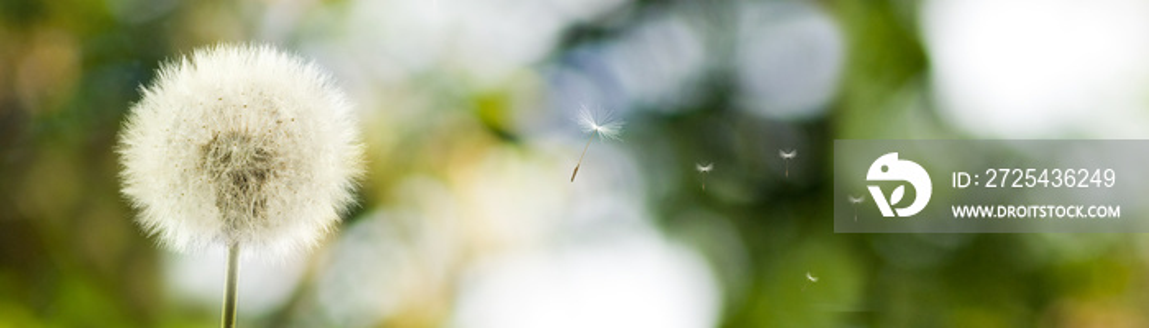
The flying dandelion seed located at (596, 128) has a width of 0.9 centimeters.
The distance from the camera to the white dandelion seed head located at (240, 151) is 15.6 centimeters.
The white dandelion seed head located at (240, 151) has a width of 3.8 centimeters.
